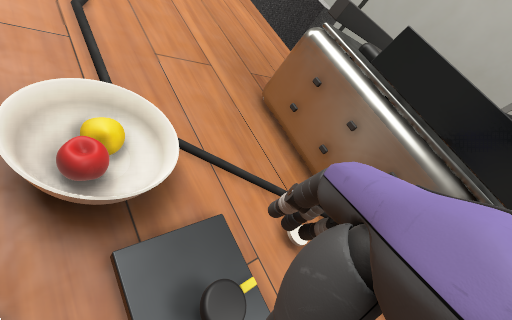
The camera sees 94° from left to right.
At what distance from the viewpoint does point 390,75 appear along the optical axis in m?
0.389

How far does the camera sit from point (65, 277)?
203 mm

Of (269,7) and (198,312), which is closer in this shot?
(198,312)

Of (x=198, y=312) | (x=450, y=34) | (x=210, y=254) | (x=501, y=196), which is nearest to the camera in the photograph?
(x=198, y=312)

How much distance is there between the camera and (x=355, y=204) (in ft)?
0.284

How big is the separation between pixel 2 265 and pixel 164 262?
121mm

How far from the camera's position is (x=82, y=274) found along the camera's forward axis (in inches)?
8.26

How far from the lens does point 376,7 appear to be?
1.450 meters

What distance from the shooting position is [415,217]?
0.203 feet

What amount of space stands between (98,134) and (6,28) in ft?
0.709

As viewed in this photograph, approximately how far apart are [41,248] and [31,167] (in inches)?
2.90

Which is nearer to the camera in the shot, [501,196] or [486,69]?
[501,196]

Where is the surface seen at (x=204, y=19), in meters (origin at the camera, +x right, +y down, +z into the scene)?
(-0.146, -0.398, 0.675)

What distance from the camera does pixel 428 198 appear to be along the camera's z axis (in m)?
0.068

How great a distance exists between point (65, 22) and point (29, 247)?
352 millimetres

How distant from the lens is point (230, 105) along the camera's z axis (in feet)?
1.624

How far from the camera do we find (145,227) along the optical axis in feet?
0.860

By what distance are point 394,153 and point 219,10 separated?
713 millimetres

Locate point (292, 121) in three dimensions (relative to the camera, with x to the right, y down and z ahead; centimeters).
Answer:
(7.9, -8.3, 51.3)

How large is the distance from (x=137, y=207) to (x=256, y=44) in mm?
695

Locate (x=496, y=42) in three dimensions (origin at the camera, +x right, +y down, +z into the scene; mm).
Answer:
(1135, -554, 1124)

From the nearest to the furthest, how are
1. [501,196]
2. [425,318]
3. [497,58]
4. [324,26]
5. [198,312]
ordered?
[425,318] < [198,312] < [501,196] < [324,26] < [497,58]

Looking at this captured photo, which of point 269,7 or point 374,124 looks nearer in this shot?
point 374,124
